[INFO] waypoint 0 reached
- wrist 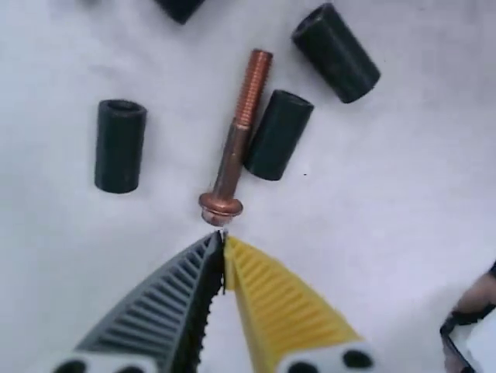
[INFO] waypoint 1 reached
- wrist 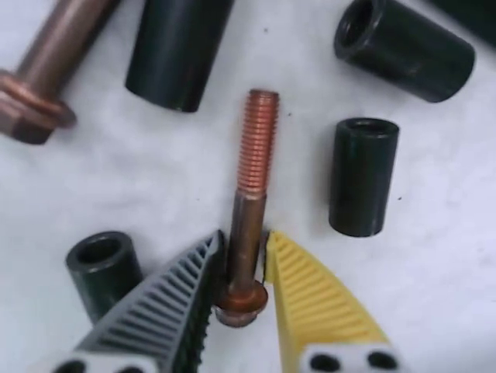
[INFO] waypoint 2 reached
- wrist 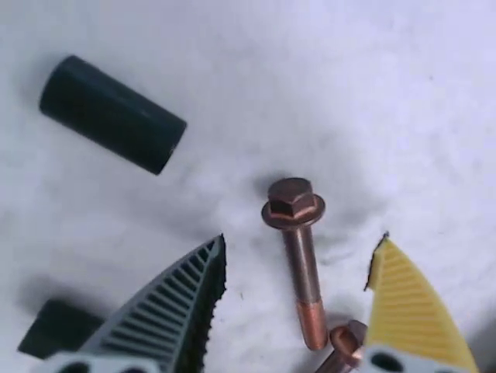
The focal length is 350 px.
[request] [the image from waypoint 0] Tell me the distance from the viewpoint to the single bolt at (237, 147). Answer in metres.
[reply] 0.15
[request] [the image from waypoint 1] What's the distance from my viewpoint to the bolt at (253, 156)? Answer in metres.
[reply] 0.11
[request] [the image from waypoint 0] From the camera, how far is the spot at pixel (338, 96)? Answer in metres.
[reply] 0.14
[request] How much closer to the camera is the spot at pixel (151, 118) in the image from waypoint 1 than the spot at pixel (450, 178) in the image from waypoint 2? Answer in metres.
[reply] 0.03
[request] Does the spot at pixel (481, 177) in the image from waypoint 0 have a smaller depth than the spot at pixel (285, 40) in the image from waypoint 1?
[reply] no
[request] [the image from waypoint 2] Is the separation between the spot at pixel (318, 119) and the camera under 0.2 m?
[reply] yes
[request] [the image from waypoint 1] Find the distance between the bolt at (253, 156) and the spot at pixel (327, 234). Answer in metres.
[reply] 0.05
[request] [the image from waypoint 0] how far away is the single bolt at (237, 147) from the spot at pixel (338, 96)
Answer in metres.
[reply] 0.05
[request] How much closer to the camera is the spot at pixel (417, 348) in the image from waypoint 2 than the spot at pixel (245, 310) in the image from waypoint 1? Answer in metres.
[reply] 0.04
